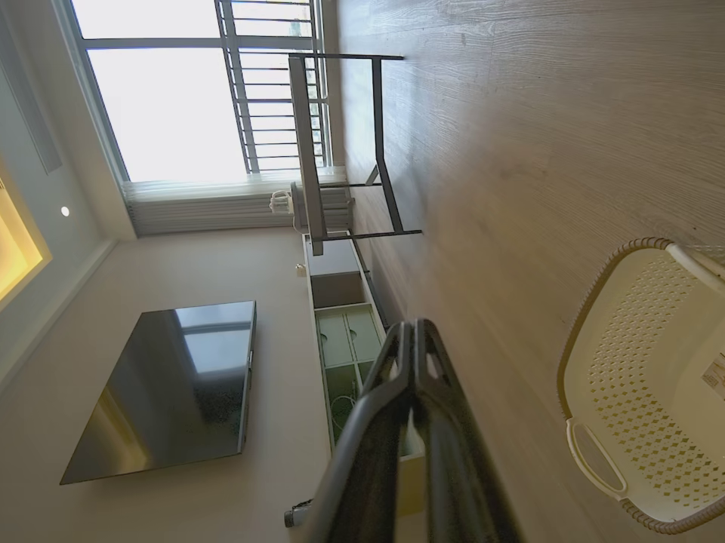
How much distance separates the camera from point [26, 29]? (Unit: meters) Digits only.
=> 2.707
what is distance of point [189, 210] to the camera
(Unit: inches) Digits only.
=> 139.6
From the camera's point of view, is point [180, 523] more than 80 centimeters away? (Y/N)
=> Y
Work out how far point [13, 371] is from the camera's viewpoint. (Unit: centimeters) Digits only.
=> 218.9
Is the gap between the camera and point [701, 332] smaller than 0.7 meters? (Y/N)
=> Y
